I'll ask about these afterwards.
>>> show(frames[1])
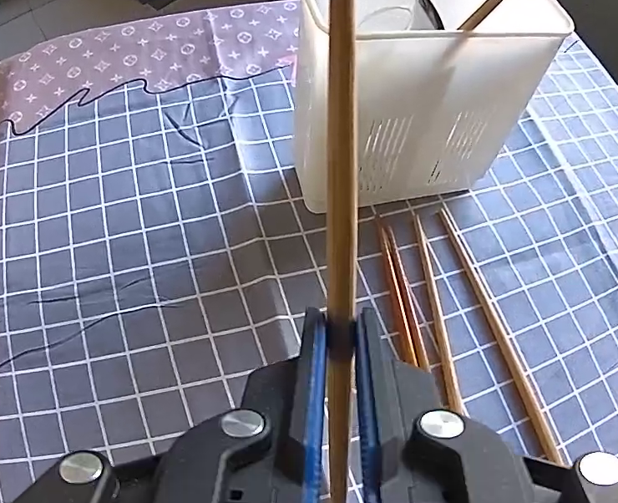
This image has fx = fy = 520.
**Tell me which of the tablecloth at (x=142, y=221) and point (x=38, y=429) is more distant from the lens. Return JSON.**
{"result": "tablecloth at (x=142, y=221)"}

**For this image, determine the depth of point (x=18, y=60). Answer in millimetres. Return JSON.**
{"result_mm": 404}

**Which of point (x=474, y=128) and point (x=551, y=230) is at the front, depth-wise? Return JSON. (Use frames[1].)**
{"result": "point (x=474, y=128)"}

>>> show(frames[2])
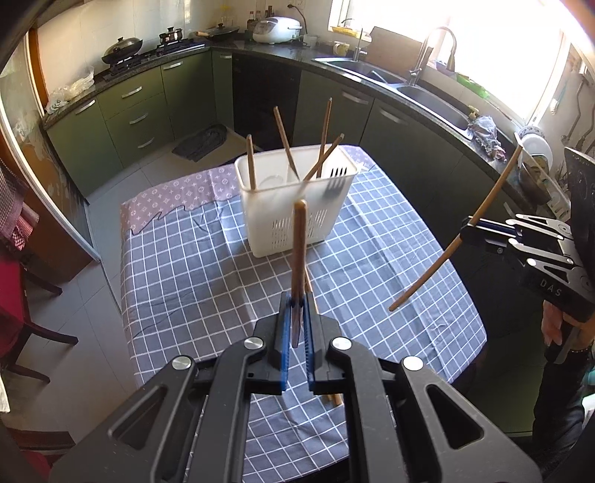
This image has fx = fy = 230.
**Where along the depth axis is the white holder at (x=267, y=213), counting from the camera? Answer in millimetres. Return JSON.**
{"result_mm": 271}

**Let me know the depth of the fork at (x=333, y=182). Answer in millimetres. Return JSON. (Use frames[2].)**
{"result_mm": 262}

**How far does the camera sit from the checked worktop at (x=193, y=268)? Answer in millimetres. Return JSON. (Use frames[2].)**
{"result_mm": 343}

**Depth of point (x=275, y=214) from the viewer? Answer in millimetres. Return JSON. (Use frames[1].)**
{"result_mm": 348}

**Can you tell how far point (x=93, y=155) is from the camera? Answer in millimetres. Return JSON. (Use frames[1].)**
{"result_mm": 359}

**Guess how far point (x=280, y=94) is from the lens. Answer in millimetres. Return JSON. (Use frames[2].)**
{"result_mm": 1059}

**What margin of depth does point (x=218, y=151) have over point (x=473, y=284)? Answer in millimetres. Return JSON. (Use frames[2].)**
{"result_mm": 813}

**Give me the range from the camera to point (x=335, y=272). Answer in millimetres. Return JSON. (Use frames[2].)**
{"result_mm": 367}

